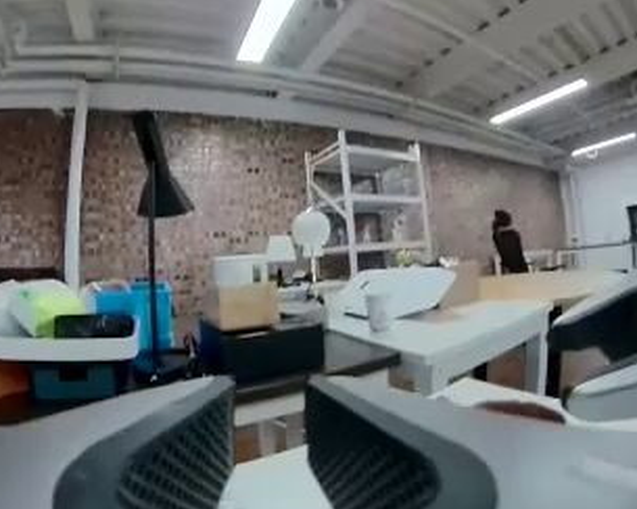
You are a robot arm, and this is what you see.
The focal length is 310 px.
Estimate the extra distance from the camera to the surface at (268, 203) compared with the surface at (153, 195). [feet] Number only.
7.6
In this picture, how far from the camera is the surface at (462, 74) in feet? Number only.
9.4
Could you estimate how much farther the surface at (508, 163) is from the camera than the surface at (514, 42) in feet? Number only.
9.3
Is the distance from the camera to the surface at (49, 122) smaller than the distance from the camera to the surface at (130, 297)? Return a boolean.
false
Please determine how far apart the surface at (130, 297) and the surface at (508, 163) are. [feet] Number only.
20.2
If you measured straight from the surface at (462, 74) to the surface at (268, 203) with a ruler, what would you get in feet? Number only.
7.8
